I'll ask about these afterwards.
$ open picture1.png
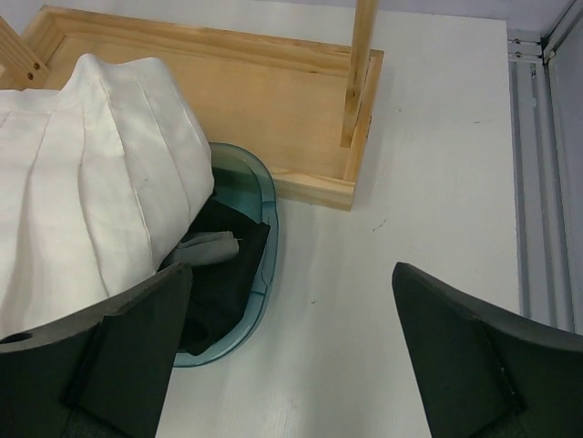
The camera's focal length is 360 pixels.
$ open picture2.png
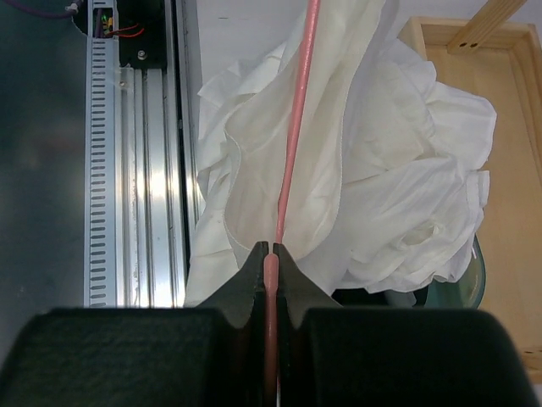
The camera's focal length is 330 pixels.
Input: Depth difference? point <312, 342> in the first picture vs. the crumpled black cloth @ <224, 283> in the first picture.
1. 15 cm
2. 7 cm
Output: 2
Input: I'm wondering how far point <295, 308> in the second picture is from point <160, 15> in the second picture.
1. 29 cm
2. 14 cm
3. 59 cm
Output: 3
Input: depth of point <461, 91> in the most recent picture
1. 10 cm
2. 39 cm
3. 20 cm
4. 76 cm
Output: 2
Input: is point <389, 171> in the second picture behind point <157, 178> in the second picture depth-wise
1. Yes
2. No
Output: 2
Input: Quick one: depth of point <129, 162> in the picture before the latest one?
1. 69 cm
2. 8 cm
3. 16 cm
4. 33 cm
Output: 4
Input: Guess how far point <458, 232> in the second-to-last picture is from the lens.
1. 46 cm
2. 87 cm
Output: 1
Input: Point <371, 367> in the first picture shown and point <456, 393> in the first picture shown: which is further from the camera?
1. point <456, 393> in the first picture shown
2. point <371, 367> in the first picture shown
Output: 2
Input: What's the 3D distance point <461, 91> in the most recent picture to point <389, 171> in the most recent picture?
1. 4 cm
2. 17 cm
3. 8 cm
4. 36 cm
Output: 2
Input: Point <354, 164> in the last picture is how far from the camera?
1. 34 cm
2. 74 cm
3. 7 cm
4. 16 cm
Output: 1
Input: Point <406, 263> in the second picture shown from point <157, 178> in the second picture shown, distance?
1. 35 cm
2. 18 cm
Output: 1
